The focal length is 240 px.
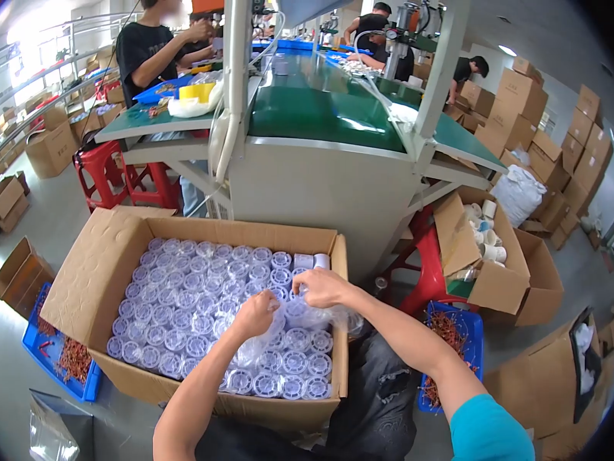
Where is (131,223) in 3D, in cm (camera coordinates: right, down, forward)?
(-49.8, -2.1, 53.7)

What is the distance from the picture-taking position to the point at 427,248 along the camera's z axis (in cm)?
70.3

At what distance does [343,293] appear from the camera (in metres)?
0.42

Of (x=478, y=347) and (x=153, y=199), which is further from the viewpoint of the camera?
(x=153, y=199)

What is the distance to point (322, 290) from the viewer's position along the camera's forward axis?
0.43 metres

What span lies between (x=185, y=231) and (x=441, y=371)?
2.301 feet

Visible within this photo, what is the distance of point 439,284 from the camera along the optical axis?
0.62 m

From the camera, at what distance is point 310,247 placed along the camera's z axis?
0.68 metres

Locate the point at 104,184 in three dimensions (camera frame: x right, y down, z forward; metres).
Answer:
(-1.109, -0.261, 0.928)

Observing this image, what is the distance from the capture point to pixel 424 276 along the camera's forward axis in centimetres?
67.0

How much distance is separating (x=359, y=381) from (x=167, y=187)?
1.21 meters

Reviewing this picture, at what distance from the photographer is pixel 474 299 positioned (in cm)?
41.7

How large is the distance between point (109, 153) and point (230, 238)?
3.479ft

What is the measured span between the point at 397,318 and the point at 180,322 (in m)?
0.47

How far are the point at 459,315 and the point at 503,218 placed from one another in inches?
14.07

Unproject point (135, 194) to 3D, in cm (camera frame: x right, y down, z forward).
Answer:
(-98.6, -21.5, 109.1)

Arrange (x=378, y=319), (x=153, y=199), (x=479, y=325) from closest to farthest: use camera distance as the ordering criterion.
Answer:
1. (x=378, y=319)
2. (x=479, y=325)
3. (x=153, y=199)

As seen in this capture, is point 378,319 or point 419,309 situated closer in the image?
point 378,319

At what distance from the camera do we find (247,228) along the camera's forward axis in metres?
0.63

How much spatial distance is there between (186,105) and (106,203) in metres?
1.04

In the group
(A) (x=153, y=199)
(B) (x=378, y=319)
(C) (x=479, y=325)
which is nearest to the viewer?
(B) (x=378, y=319)

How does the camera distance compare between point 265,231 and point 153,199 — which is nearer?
point 265,231

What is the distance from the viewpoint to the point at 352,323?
1.505ft
